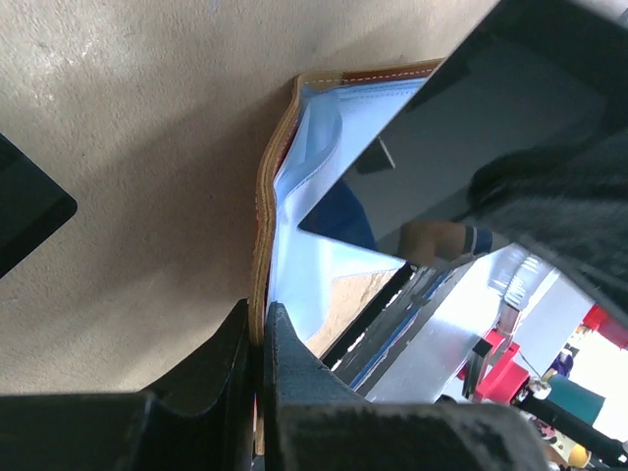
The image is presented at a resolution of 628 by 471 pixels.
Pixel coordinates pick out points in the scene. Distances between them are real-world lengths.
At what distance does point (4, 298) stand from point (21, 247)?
0.028 metres

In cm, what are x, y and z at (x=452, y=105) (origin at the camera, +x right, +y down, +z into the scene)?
(2.9, -2.7, 9.1)

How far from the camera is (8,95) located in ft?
0.278

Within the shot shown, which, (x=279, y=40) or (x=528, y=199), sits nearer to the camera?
(x=528, y=199)

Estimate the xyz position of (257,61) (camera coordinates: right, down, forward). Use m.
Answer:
(-0.018, -0.054, 0.129)

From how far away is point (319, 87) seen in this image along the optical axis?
150 millimetres

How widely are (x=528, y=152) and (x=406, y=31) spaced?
11.1cm

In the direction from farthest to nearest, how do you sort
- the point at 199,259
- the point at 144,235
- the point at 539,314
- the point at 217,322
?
the point at 539,314 > the point at 217,322 > the point at 199,259 > the point at 144,235

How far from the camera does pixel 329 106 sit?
0.496ft

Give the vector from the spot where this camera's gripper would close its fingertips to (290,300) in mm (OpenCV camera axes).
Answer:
(9, 0, 20)

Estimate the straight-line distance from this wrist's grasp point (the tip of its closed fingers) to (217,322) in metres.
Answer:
0.045

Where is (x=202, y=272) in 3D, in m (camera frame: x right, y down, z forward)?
(-0.043, 0.014, 0.159)

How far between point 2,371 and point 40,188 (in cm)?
6.6

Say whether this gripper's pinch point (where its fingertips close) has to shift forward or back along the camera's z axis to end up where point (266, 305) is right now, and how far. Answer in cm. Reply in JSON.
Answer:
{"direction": "back", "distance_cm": 2.7}

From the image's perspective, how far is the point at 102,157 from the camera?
0.107 m

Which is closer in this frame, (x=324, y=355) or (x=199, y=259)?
(x=199, y=259)

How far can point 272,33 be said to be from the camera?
129mm

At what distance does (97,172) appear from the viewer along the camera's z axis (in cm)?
10.8

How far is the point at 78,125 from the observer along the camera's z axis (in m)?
0.099

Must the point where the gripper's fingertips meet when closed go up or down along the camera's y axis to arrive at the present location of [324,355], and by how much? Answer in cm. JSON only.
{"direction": "down", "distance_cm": 6.0}

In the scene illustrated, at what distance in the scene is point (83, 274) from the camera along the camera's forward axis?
0.395 feet

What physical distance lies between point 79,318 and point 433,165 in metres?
0.114

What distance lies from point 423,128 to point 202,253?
91mm

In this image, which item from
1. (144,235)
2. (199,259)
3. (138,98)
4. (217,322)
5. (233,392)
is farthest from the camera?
(217,322)

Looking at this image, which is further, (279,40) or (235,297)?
(235,297)

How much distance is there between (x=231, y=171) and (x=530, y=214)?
0.304 ft

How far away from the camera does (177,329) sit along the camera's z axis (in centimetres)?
16.5
